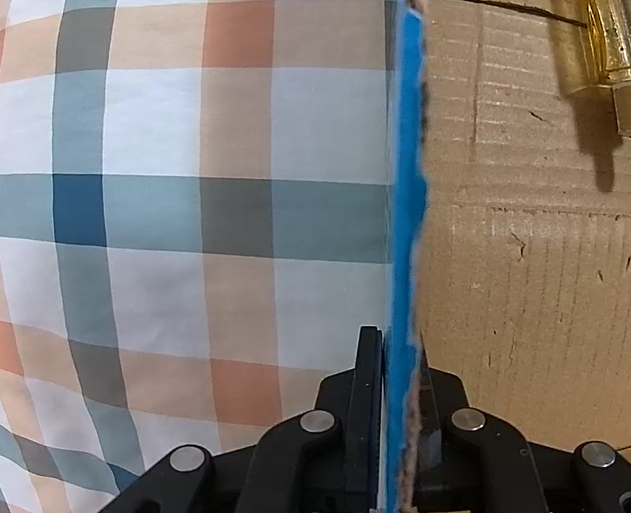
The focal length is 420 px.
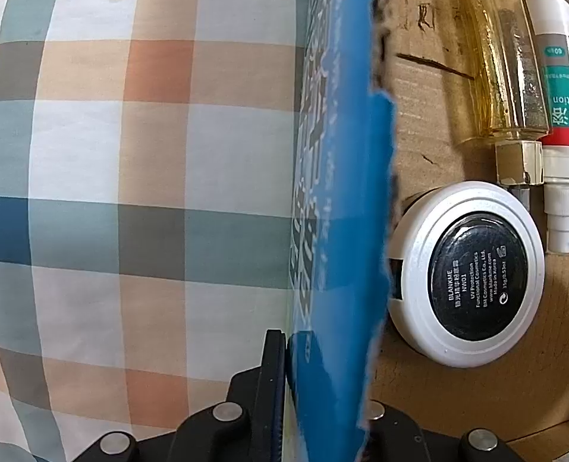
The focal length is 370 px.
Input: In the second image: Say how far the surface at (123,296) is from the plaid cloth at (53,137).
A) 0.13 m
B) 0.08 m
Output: B) 0.08 m
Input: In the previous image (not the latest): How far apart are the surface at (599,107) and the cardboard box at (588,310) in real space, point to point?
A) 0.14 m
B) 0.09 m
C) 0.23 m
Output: B) 0.09 m
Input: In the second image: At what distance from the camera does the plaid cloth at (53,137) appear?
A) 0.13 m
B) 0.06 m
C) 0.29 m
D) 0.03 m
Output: A) 0.13 m
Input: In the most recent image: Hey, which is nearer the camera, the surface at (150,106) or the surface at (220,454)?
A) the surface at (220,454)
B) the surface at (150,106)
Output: A) the surface at (220,454)
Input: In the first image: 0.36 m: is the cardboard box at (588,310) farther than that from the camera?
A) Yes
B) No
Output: B) No
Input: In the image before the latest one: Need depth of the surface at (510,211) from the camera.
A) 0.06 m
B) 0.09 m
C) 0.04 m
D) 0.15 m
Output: D) 0.15 m
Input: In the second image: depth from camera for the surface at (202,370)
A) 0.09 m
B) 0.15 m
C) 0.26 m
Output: B) 0.15 m
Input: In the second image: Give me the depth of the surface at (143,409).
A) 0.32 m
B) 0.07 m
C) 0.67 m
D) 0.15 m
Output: D) 0.15 m
